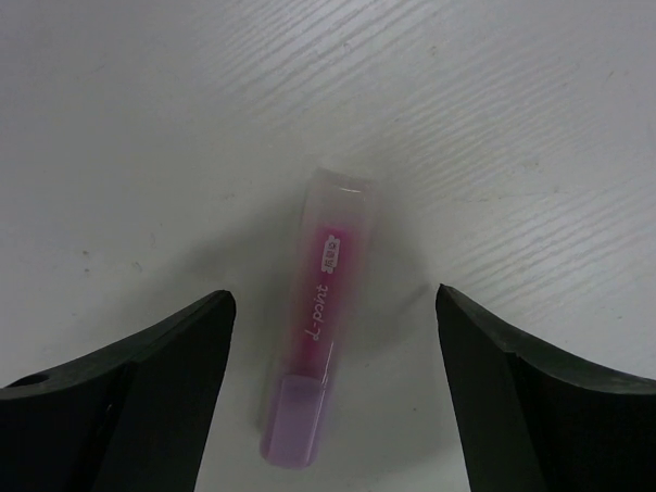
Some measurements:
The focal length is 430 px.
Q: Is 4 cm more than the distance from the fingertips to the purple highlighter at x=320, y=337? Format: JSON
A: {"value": true}
